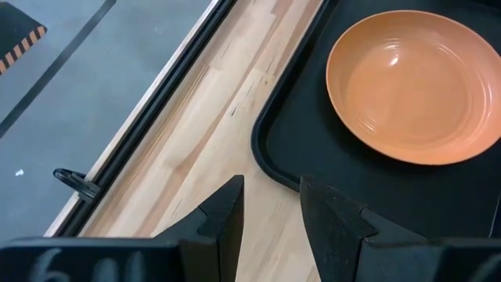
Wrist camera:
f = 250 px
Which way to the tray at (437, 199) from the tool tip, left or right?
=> Going by the photo, right.
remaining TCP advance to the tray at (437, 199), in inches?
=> About 7.7 inches along the axis.
